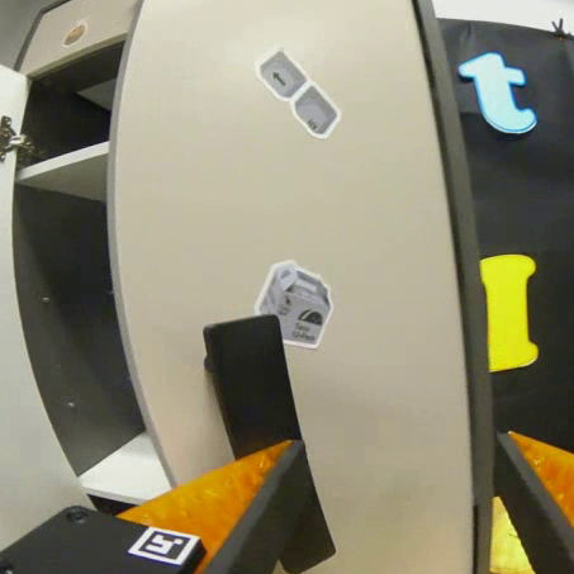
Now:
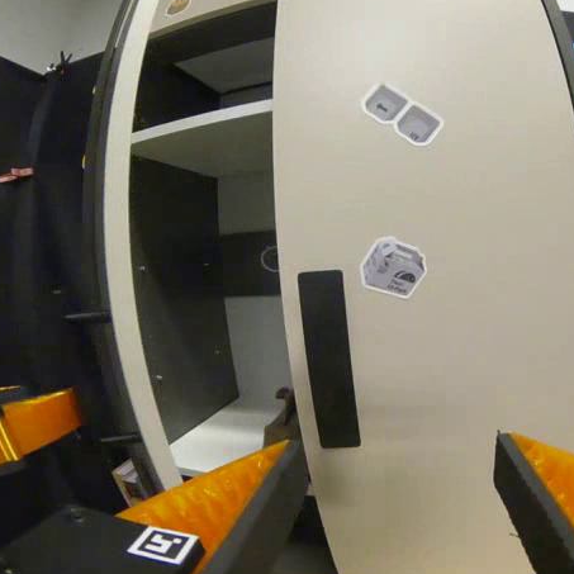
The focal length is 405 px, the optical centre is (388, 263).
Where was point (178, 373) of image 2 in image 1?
[88, 400]
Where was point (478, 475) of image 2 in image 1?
[365, 500]
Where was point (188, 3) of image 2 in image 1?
[84, 32]
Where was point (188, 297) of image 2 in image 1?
[87, 326]
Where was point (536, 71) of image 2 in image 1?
[400, 86]
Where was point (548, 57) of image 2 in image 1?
[415, 70]
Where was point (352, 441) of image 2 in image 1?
hidden
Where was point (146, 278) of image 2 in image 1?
[49, 308]
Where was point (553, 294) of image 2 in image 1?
[417, 318]
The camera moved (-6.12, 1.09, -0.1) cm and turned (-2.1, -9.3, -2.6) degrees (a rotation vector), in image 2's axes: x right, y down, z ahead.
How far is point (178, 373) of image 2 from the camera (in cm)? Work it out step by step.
Match in image 1: (88, 400)
Lens distortion: too large to triangulate
Estimated depth ≈ 49.8 cm
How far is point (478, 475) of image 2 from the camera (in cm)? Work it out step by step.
Match in image 1: (365, 500)
Lens distortion: too large to triangulate
Estimated depth ≈ 31.4 cm
